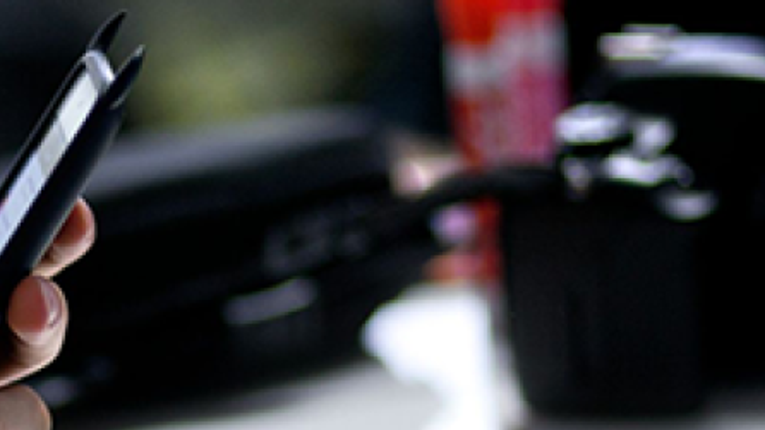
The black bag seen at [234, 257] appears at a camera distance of 99.4 cm.
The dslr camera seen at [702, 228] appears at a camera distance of 86.8 cm.
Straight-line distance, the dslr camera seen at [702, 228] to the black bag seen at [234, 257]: 20.4 cm.
